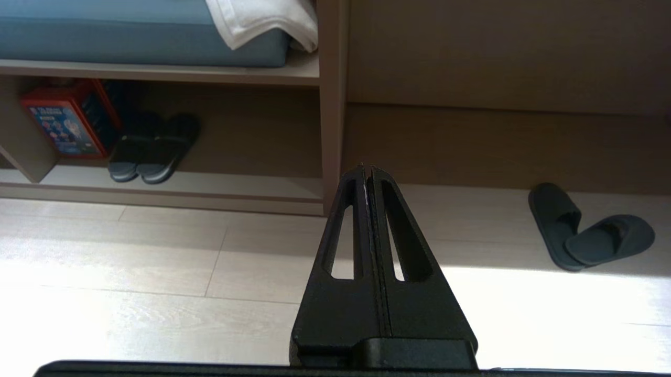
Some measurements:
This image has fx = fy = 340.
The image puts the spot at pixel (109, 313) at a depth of 79.7 centimetres.
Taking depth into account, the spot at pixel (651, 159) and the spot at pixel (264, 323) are 130.2 centimetres apart.
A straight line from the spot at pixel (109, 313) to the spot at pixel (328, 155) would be 64.0 centimetres long.
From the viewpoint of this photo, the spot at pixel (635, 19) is 102.3 centimetres away.
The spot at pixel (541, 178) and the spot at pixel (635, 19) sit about 54.3 centimetres from each other.
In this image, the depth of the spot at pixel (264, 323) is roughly 77.9 centimetres.
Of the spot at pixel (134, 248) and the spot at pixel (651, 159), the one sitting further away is the spot at pixel (651, 159).
